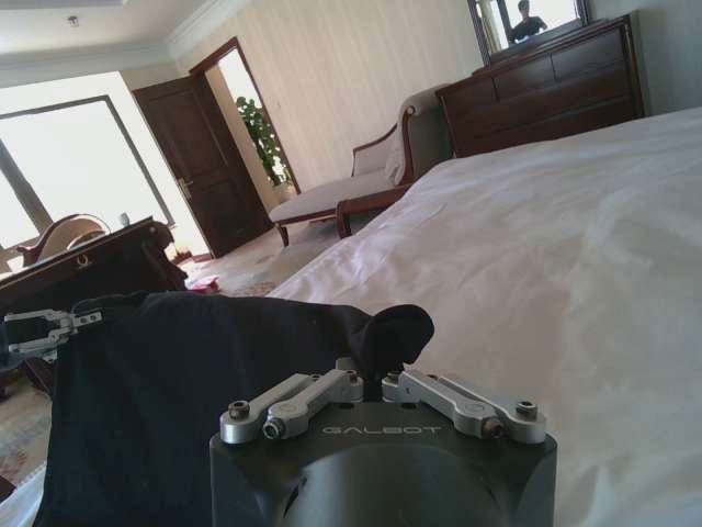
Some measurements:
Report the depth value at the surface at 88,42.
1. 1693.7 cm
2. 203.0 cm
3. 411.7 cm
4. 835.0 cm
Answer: 3. 411.7 cm
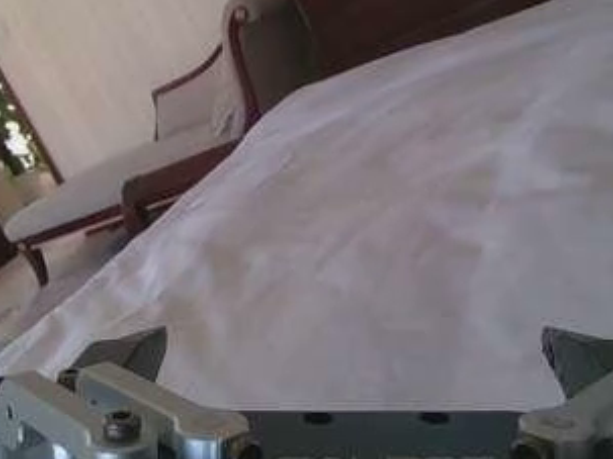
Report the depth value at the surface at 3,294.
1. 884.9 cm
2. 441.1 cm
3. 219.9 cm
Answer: 2. 441.1 cm
